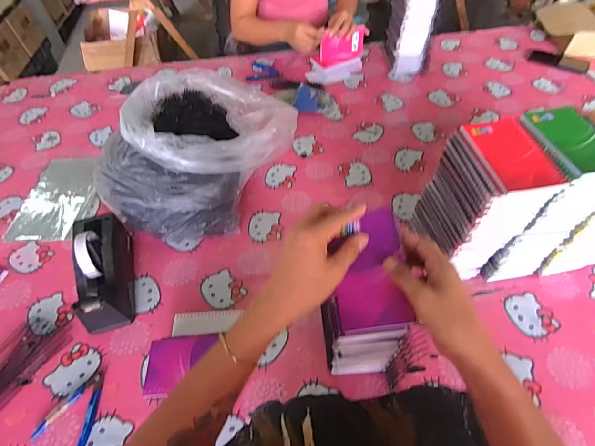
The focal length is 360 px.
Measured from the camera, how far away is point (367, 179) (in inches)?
33.93

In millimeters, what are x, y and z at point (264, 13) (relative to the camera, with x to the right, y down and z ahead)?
(-108, -682, 1157)

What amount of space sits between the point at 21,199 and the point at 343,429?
89.2cm

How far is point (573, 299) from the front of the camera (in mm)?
661

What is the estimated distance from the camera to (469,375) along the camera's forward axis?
331mm

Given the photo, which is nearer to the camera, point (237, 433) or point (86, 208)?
point (237, 433)

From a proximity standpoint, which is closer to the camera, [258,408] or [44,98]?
[258,408]

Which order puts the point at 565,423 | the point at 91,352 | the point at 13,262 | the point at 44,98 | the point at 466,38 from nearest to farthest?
the point at 565,423
the point at 91,352
the point at 13,262
the point at 44,98
the point at 466,38

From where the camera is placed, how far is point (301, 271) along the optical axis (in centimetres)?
35.1

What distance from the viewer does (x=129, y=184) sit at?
0.68m

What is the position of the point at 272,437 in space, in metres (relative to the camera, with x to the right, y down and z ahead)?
(-0.037, 0.325, 0.539)

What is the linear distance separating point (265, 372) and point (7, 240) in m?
0.66

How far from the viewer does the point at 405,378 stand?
1.923 feet

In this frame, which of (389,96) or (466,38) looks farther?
(466,38)

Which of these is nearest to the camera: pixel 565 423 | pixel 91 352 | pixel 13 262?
pixel 565 423

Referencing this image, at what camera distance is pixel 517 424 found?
0.32 metres

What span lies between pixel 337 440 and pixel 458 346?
31.2 centimetres

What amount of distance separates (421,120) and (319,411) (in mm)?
795

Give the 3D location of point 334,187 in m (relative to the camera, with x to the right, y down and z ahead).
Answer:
(0.089, -0.084, 0.844)

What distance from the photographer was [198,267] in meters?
0.73

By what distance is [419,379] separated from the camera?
583 mm

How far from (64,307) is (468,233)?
733 millimetres

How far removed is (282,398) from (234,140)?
47.1cm
